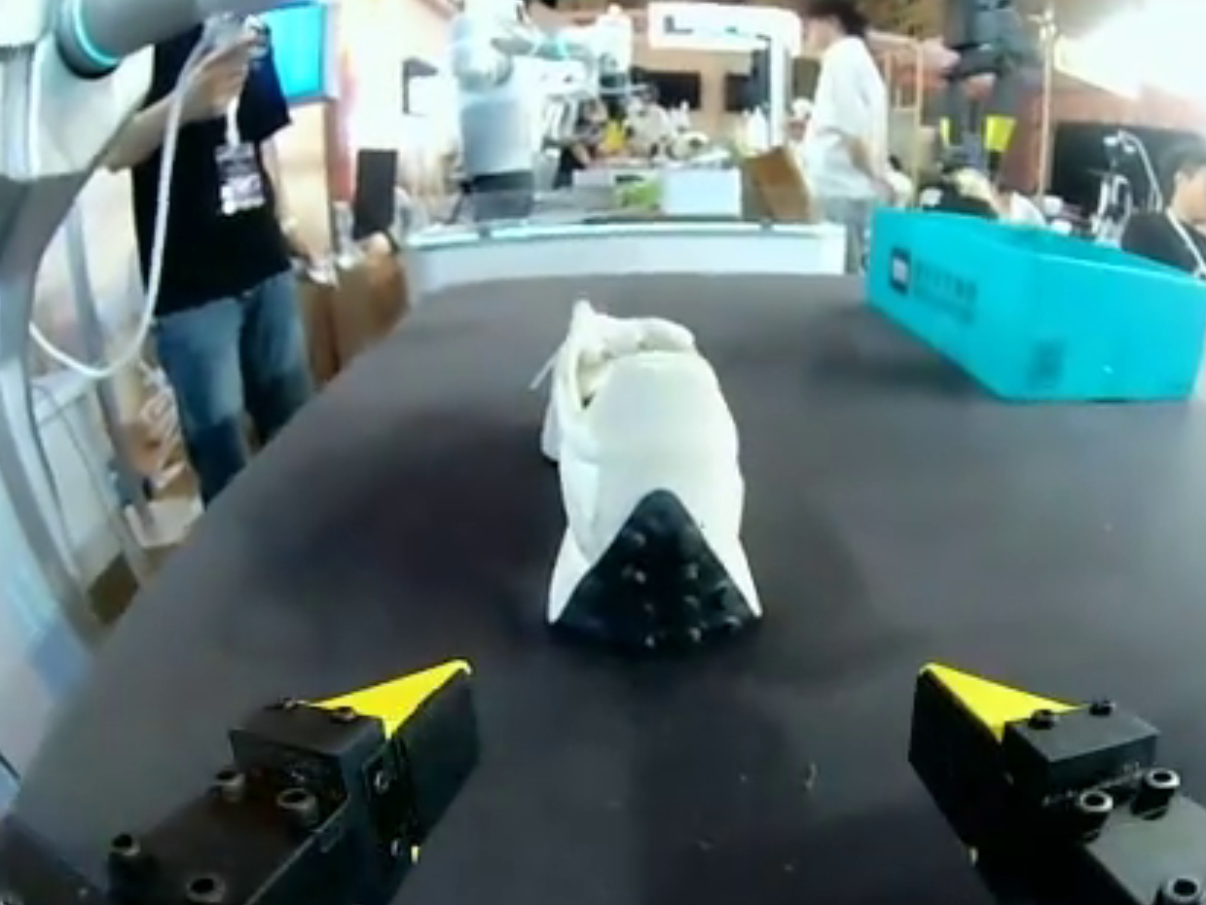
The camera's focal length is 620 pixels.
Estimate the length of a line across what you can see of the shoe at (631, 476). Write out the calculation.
True size ≈ 7.2 cm
Opposite edges: (560, 479), (741, 473)
Size in the image = √((741 − 560)² + (479 − 473)²) = 181 px
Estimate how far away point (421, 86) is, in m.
4.335
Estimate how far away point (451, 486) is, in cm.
37.0
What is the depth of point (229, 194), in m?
0.789
